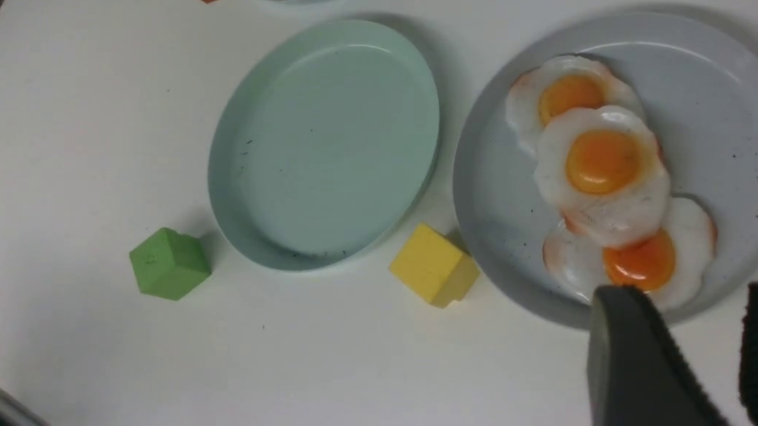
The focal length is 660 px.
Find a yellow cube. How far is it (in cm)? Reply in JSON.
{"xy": [432, 266], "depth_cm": 37.1}
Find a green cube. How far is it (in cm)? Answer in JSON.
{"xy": [169, 260], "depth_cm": 45.6}
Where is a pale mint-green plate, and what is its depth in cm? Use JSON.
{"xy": [325, 146], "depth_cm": 47.4}
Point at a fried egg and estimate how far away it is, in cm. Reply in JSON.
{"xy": [571, 82], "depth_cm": 39.7}
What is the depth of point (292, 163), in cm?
48.2
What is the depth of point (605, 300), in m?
0.102
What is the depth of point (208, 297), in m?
0.478
